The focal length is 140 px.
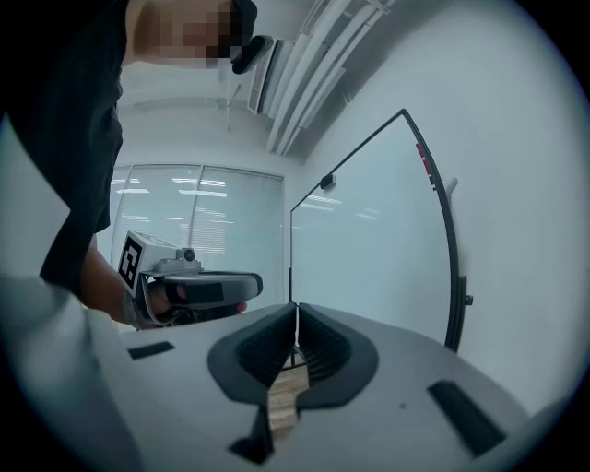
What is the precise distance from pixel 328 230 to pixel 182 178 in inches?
71.45

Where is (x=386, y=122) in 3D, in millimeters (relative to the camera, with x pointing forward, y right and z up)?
(404, 360, 450)

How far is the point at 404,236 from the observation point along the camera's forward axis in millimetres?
371

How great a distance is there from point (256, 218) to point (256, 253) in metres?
0.421

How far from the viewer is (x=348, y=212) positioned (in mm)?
625

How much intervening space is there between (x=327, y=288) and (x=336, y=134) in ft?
4.669

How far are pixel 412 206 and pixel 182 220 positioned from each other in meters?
1.911

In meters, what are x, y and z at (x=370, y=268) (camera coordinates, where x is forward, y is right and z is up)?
(0.492, 0.285, -0.129)

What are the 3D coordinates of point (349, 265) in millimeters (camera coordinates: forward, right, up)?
(600, 244, -139)

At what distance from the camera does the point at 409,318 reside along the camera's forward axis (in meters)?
0.316

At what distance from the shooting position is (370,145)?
19.51 inches

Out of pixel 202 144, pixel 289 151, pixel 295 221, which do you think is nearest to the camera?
pixel 295 221

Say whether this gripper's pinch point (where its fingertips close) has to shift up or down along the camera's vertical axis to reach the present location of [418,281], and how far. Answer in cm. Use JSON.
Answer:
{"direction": "down", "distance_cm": 8.0}

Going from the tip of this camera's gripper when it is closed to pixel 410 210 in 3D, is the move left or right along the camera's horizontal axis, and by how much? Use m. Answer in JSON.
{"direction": "right", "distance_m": 0.357}

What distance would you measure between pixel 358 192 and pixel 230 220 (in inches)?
55.60

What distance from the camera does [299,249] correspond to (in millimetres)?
1163

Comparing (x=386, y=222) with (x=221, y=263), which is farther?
(x=221, y=263)

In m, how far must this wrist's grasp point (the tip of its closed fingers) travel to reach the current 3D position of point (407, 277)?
0.428

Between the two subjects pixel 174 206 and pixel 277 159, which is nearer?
pixel 174 206

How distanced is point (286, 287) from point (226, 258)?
0.776m

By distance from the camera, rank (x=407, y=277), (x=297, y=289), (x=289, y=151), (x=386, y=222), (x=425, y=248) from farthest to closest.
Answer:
(x=289, y=151), (x=297, y=289), (x=386, y=222), (x=407, y=277), (x=425, y=248)

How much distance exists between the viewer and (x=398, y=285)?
37.3cm

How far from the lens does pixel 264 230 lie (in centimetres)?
165.9

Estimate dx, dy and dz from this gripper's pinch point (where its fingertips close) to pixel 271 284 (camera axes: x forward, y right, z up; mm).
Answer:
(1490, -285, -534)

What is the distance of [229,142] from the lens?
161.0 cm

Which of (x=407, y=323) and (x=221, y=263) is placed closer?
(x=407, y=323)

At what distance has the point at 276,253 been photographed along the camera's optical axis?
5.496 ft
